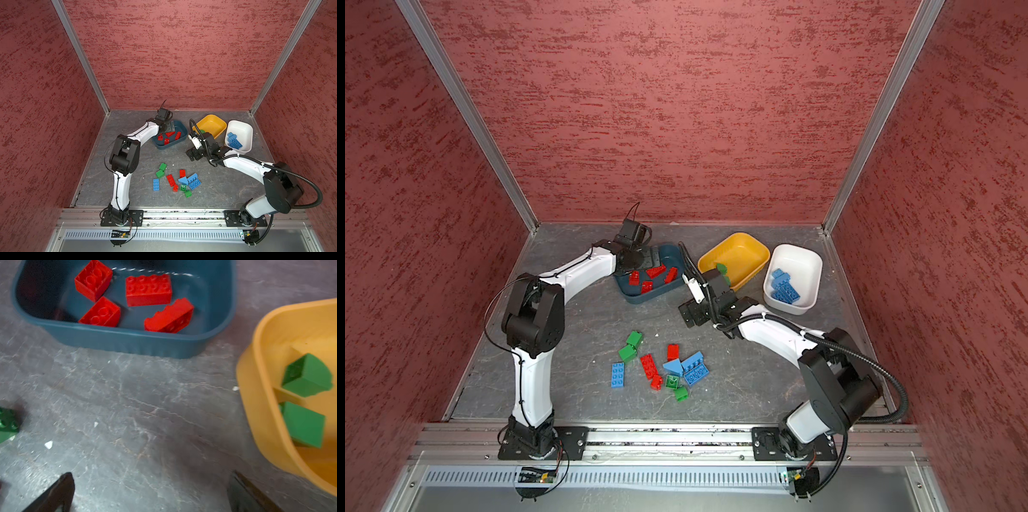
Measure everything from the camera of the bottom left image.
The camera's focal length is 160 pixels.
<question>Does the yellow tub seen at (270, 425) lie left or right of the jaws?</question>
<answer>To bring the tool in line with the yellow tub seen at (270, 425), nudge it right.</answer>
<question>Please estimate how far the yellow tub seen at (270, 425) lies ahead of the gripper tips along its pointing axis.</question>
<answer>The axial distance from the jaws to the yellow tub seen at (270, 425) is 0.053 meters.</answer>
